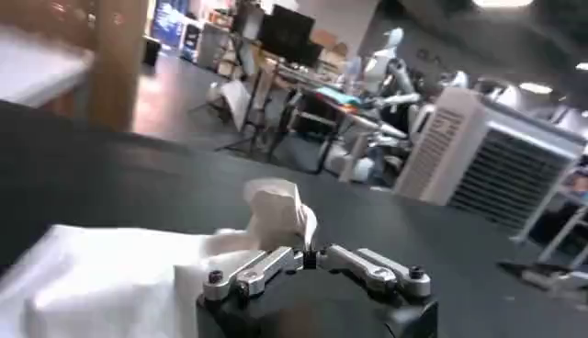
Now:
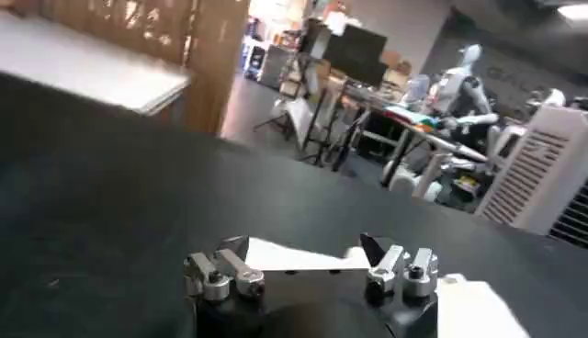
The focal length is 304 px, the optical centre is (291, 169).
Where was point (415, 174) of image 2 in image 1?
[347, 153]
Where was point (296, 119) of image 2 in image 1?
[232, 102]
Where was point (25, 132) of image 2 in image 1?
out of view
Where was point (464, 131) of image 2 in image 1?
[392, 110]
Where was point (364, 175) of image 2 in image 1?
[301, 155]
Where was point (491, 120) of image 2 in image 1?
[414, 99]
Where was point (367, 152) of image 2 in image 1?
[305, 133]
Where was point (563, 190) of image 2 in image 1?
[461, 160]
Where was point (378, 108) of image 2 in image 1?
[309, 90]
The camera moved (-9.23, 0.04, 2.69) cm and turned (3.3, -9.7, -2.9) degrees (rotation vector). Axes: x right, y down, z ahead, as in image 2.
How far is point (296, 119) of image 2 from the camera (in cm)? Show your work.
Same point in image 1: (232, 102)
Lens distortion: small
With the camera's turn undone = (232, 102) rotated by (-3.3, 9.7, 2.9) degrees = (287, 120)
Shift in x = 287 − 296 = -9 px, too small to triangulate
Depth by eye ≈ 330.5 cm
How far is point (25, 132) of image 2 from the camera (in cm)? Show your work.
Same point in image 1: out of view, so can't triangulate
Depth by eye ≈ 35.8 cm
